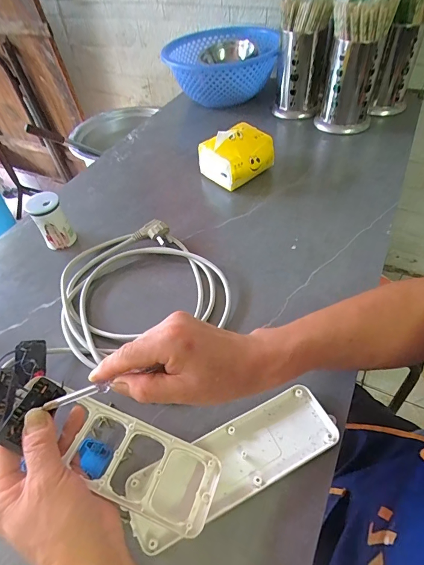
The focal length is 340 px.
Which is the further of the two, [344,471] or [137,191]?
[137,191]

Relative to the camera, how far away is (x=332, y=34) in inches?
25.84

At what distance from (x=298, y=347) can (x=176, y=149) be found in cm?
56.7

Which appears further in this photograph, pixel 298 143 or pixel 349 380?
pixel 298 143

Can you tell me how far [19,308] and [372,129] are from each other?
0.758 m

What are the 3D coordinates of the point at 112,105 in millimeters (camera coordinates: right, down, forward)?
(-365, -647, 1245)

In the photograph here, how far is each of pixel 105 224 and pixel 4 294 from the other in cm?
19.2

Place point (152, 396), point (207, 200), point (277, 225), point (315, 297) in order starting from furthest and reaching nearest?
point (207, 200) → point (277, 225) → point (315, 297) → point (152, 396)

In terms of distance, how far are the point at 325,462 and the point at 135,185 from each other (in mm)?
549

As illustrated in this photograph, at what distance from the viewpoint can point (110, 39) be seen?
1.040 metres

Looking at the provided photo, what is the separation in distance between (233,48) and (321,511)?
963 millimetres

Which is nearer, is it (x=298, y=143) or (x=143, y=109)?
(x=298, y=143)

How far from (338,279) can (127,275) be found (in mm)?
302

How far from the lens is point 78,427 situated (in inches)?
12.85

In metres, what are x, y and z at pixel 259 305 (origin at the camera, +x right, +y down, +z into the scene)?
(0.063, 0.030, 0.455)

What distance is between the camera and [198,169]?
661 millimetres

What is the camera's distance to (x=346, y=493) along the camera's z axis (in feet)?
1.376

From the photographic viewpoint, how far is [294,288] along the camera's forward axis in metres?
0.469

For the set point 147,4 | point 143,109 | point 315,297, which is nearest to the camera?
point 315,297

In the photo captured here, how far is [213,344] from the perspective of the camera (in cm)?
27.3

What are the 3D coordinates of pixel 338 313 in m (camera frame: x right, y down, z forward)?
(0.122, 0.030, 0.327)

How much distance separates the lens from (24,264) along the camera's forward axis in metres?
0.537

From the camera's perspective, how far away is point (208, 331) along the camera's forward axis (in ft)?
0.932
